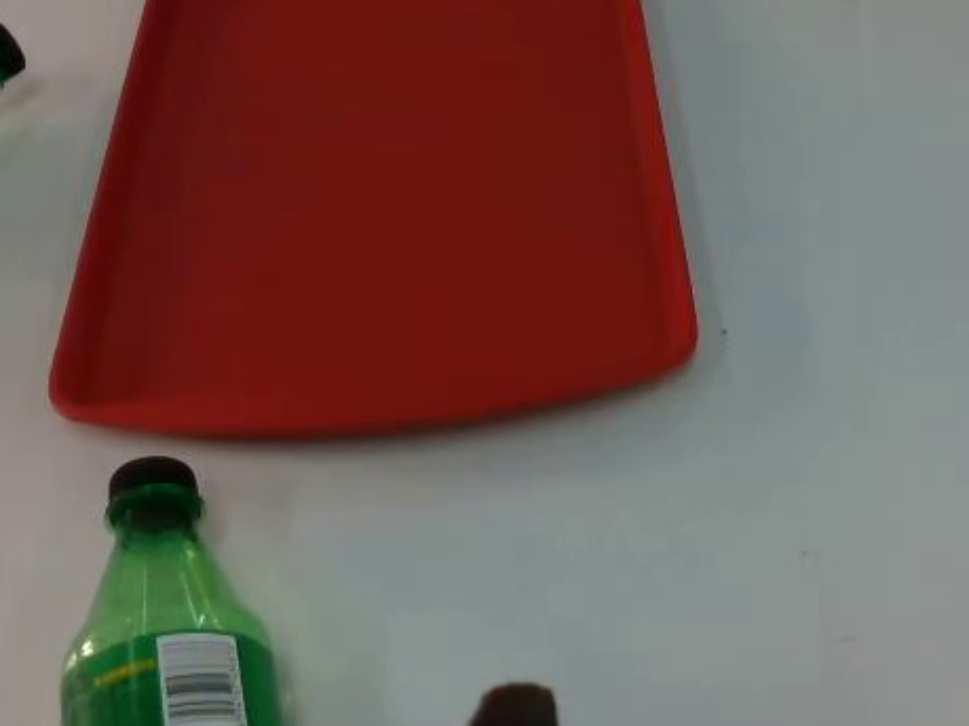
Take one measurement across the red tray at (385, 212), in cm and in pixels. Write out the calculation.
Actual size ~ 25.8 cm
Edge pixels: (97, 191), (658, 124)
Apparent size = sqrt((658 - 97)**2 + (191 - 124)**2) = 565 px
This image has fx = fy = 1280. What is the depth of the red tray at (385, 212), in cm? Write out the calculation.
Distance from the camera = focal length * actual size / apparent size = 1280 * 25.8 / 565 = 58.4 cm
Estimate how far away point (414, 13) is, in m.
0.689
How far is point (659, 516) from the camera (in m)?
0.474
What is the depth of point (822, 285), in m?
0.549
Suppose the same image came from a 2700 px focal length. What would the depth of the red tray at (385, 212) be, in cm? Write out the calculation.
Distance from the camera = focal length * actual size / apparent size = 2700 * 25.8 / 565 = 123.3 cm
